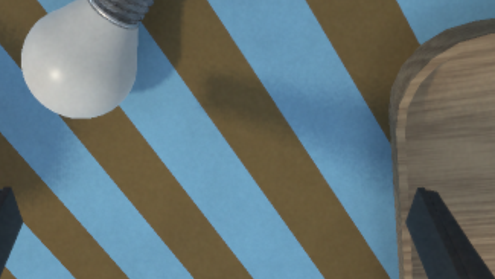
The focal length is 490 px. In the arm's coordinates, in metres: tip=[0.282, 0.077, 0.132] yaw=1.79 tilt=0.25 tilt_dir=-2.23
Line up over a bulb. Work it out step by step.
Bulb: pixel (93, 40)
Spot straight below the gripper: (243, 107)
Offset right in the picture ≈ -0.041 m
Offset up in the picture ≈ 0.030 m
Picture right, in the arm's axes = (cos(yaw), sin(yaw)) = (cos(1.79), sin(1.79)) = (-0.217, 0.976)
Picture up, in the arm's axes = (-sin(yaw), cos(yaw)) = (-0.976, -0.217)
Move = offset right · picture right + offset up · picture up = -0.041 · (-0.217, 0.976) + 0.030 · (-0.976, -0.217) = (-0.020, -0.047) m
New position = tip + move = (0.282, 0.077) + (-0.020, -0.047) = (0.262, 0.030) m
Distance to move = √((-0.020)² + (-0.047)²) = 0.051 m
Lined up before the move (within 0.02 m)? 0.051 ≥ 0.02, so no
